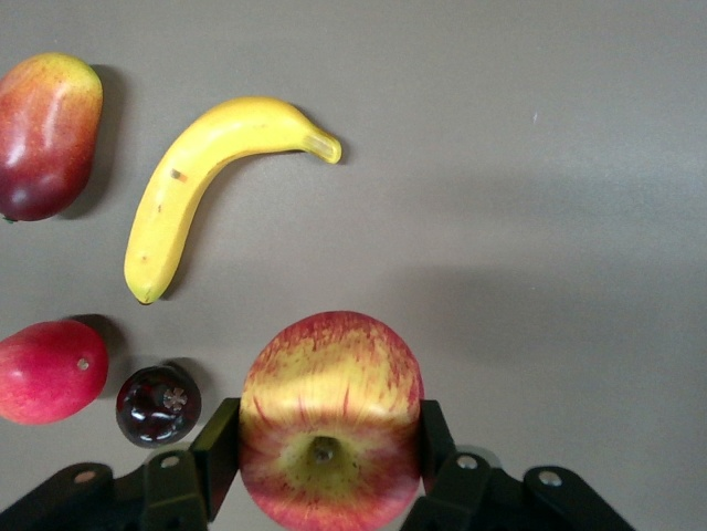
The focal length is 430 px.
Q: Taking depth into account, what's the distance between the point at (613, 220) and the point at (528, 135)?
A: 0.09 m or so.
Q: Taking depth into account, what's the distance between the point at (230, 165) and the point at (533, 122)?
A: 0.22 m or so.
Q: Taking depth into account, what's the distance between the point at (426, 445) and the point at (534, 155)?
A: 0.24 m or so.
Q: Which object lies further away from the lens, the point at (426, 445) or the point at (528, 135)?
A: The point at (528, 135) is further.
